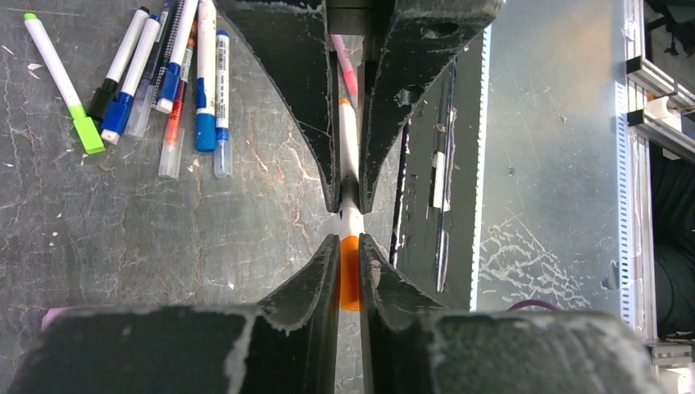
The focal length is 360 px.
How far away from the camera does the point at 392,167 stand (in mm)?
403

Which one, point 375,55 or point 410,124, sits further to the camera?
point 410,124

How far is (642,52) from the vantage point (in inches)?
28.75

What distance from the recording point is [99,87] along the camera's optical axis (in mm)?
266

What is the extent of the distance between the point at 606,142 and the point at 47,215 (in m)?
0.780

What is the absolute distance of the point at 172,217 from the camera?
291 millimetres

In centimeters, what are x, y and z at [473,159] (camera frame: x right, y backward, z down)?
(15.7, -46.1, -5.0)

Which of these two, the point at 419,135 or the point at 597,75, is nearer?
the point at 419,135

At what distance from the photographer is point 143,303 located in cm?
27.4

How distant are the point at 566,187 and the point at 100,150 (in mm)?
602

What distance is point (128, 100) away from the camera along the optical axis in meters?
0.274

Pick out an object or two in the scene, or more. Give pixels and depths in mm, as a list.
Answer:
- orange cap [350,280]: 145 mm

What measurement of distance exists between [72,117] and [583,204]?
2.187ft

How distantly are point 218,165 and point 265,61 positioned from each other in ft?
0.784

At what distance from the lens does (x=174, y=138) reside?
0.954 ft

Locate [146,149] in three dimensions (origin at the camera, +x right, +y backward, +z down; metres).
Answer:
(-0.169, -0.288, -0.039)

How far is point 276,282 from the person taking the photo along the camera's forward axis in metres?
0.325

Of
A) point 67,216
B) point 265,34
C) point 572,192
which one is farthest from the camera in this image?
point 572,192
